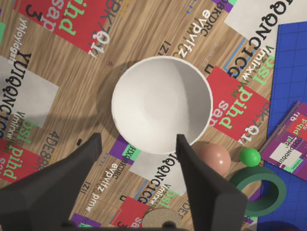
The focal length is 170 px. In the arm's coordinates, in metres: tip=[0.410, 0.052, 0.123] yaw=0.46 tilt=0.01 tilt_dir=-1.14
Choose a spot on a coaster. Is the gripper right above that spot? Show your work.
Coaster: at (160, 217)
Going straight down, the gripper lands at: (145, 104)
Error right in the image ≈ 0.035 m
Error up in the image ≈ -0.254 m
Image right, in the arm's axes = (cos(yaw), sin(yaw)) = (cos(0.46), sin(0.46)) = (0.896, 0.444)
Image up, in the arm's axes = (-sin(yaw), cos(yaw)) = (-0.444, 0.896)
Move = error right * image right + error up * image up = 0.035 * (0.896, 0.444) + (-0.254) * (-0.444, 0.896) = (0.144, -0.212) m
New position = tip + move = (0.410, 0.052) + (0.144, -0.212) = (0.554, -0.160) m
Distance to move = sqrt(0.144^2 + (-0.212)^2) = 0.256 m
Lined up (within 0.02 m)? 0.256 >= 0.02, so no
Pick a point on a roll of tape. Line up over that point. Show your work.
Roll of tape: at (269, 198)
Going straight down, the gripper lands at: (145, 104)
Error right in the image ≈ 0.256 m
Error up in the image ≈ -0.190 m
Image right, in the arm's axes = (cos(yaw), sin(yaw)) = (cos(0.46), sin(0.46)) = (0.896, 0.444)
Image up, in the arm's axes = (-sin(yaw), cos(yaw)) = (-0.444, 0.896)
Move = error right * image right + error up * image up = 0.256 * (0.896, 0.444) + (-0.190) * (-0.444, 0.896) = (0.314, -0.057) m
New position = tip + move = (0.410, 0.052) + (0.314, -0.057) = (0.724, -0.005) m
Distance to move = sqrt(0.314^2 + (-0.057)^2) = 0.319 m
Lined up to begin with (within 0.02 m)? 0.319 >= 0.02, so no
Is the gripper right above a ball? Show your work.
Ball: at (215, 157)
Going straight down, the gripper lands at: (145, 104)
Error right in the image ≈ 0.115 m
Error up in the image ≈ -0.075 m
Image right, in the arm's axes = (cos(yaw), sin(yaw)) = (cos(0.46), sin(0.46)) = (0.896, 0.444)
Image up, in the arm's axes = (-sin(yaw), cos(yaw)) = (-0.444, 0.896)
Move = error right * image right + error up * image up = 0.115 * (0.896, 0.444) + (-0.075) * (-0.444, 0.896) = (0.136, -0.016) m
New position = tip + move = (0.410, 0.052) + (0.136, -0.016) = (0.546, 0.036) m
Distance to move = sqrt(0.136^2 + (-0.016)^2) = 0.137 m
Lined up (within 0.02 m)? 0.137 >= 0.02, so no
